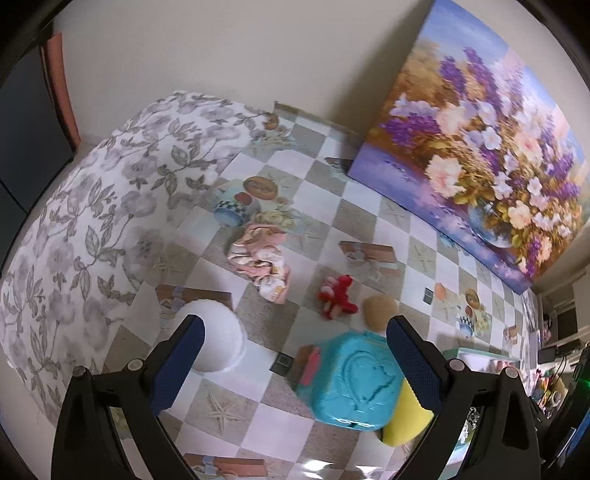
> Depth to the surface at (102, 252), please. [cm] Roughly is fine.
Around 22 centimeters
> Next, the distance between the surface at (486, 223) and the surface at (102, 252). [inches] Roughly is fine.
Around 25 inches
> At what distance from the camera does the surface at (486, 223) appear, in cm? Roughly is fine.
Around 32 centimeters
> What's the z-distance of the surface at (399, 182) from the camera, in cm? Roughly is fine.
Around 34 centimeters
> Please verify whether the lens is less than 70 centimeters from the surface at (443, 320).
Yes
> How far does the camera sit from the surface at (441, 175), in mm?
Around 305 millimeters
